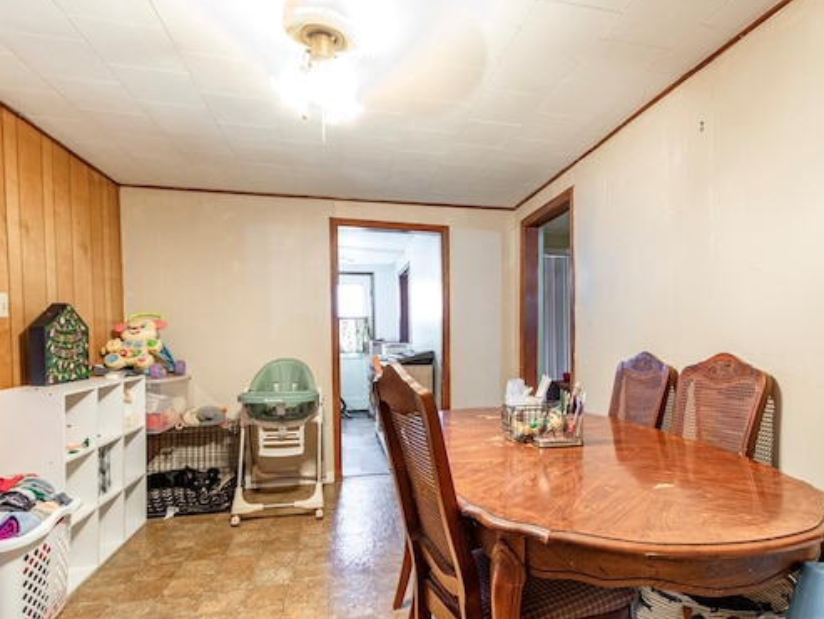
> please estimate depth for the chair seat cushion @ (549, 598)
4 ft.
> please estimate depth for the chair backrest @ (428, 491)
4 ft.
